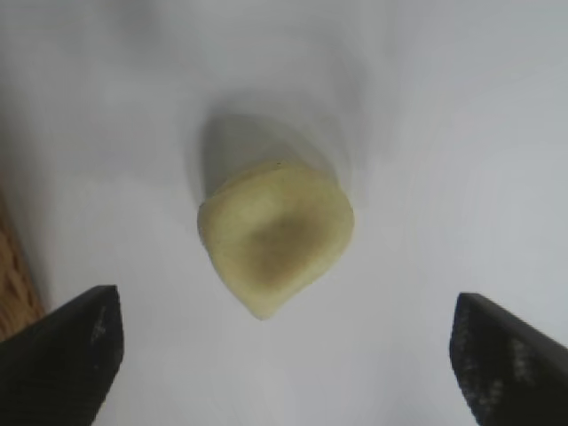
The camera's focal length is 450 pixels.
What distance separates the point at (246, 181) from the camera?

I'd say 16.8 centimeters.

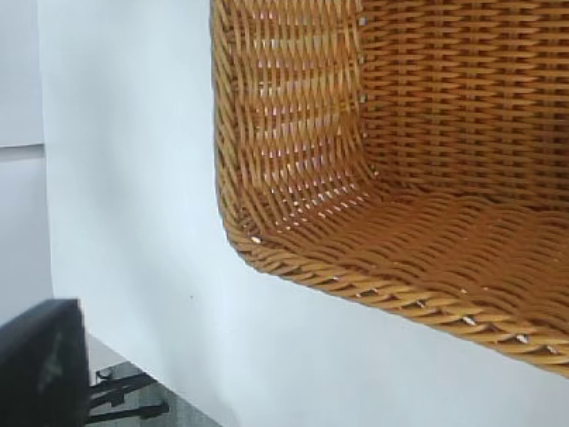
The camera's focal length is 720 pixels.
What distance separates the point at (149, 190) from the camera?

I'd say 60.2 centimeters.

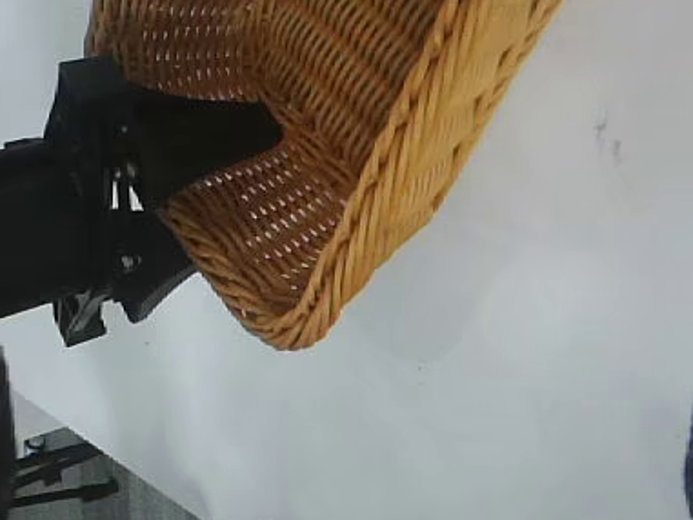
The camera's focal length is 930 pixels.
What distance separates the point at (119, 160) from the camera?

I'd say 33.0 centimeters.

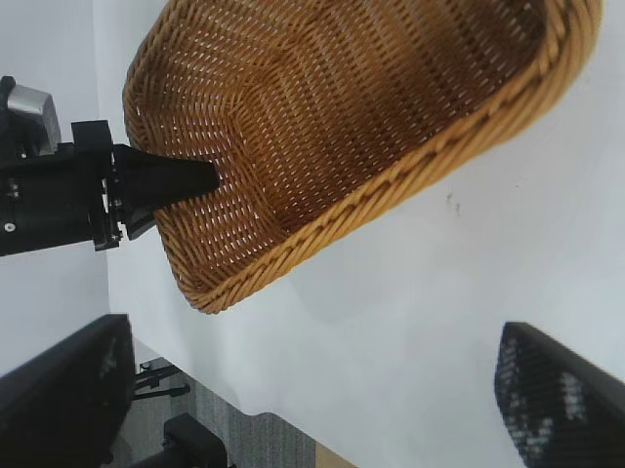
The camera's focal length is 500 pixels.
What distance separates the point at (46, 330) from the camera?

I'd say 73.4 centimeters.

